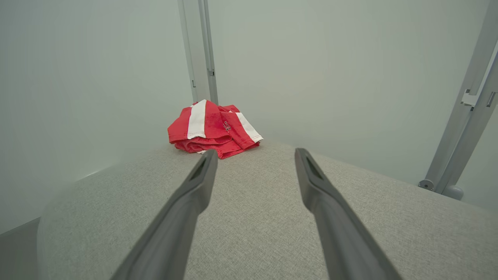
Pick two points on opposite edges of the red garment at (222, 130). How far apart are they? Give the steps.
Real size: about 22.6 cm
Endpoints: (174, 121), (262, 138)
Apparent size = sqrt((262 - 174)^2 + (138 - 121)^2) = 90 px
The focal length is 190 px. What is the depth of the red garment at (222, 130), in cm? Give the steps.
Depth = focal length * real size / apparent size = 190 * 22.6 / 90 = 47.7 cm
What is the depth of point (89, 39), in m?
0.655
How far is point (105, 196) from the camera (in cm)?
35.0
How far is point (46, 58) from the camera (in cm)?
58.9
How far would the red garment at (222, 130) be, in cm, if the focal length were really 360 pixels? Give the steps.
Depth = focal length * real size / apparent size = 360 * 22.6 / 90 = 90.4 cm
